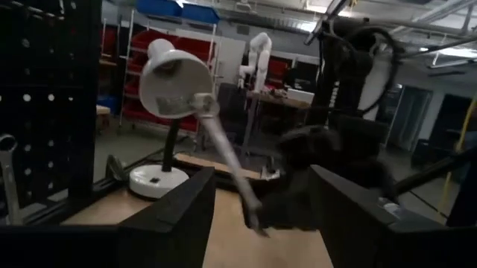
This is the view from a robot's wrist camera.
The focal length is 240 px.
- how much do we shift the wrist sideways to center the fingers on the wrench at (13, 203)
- 28.3 cm left, more or less.
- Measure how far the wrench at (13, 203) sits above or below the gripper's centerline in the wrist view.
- Approximately 11.9 cm down.
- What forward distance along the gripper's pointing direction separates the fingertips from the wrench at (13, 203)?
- Something like 14.5 cm.
